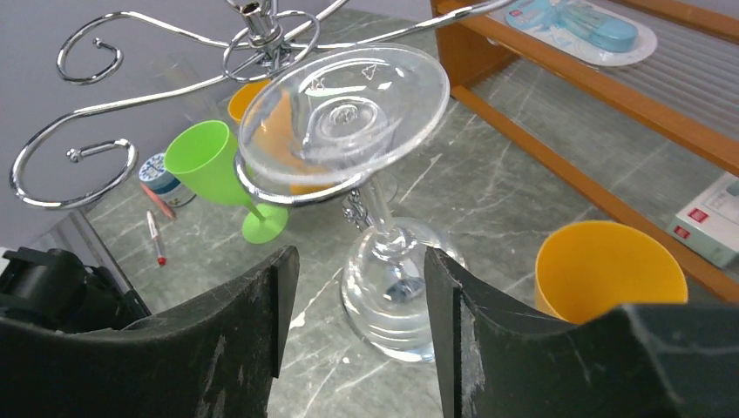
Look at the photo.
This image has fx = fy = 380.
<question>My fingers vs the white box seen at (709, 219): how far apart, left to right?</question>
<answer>Right 31.5 cm.</answer>
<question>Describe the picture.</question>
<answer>Black gripper fingers are close to a clear stemmed glass at a curly chrome metal rack, with green and yellow-orange cups, a wooden shelf and a grey floor around it.</answer>
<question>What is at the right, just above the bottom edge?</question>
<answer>A yellow-orange plastic cup</answer>
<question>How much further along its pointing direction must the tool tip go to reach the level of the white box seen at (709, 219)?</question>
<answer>13.5 cm.</answer>
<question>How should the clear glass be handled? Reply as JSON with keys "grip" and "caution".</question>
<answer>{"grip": "Hold it gently by the stem or bowl", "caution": "Move slowly and avoid knocking it against the metal rack, as it may be fragile"}</answer>
